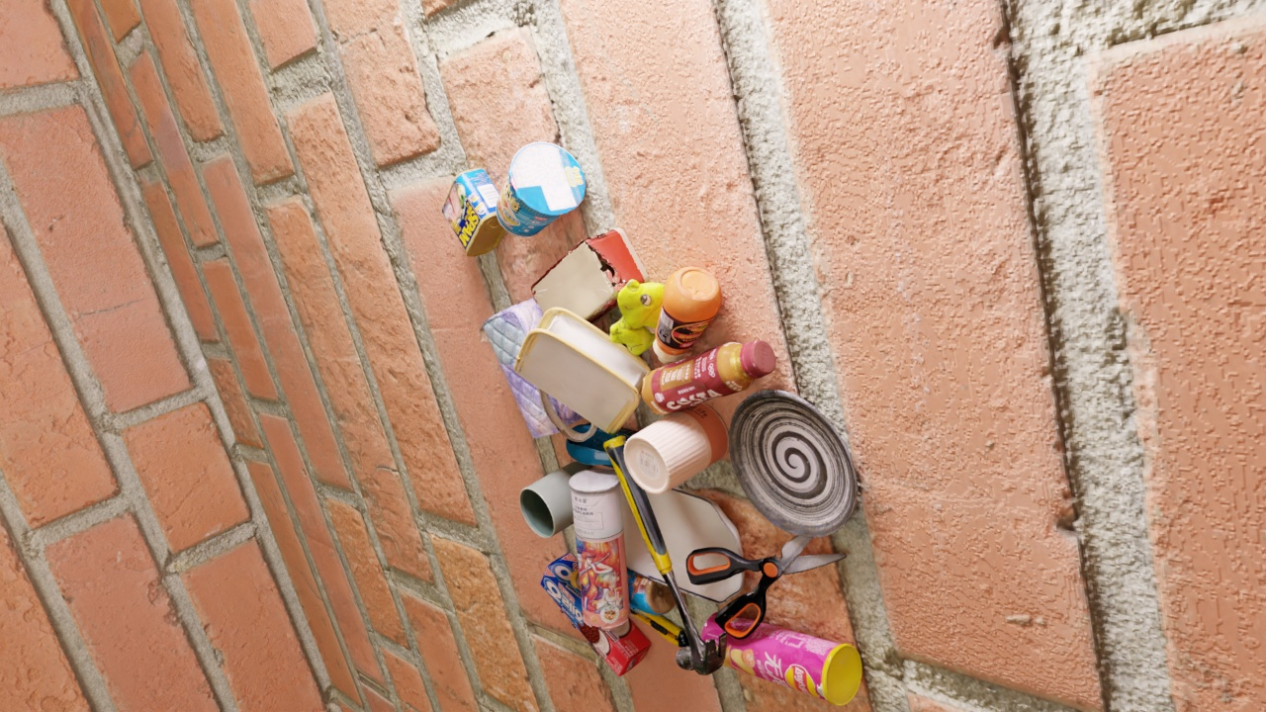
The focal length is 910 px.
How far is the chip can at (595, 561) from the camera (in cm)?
125.6
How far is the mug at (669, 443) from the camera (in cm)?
112.6
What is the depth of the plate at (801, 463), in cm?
103.0
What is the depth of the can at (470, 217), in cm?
129.6
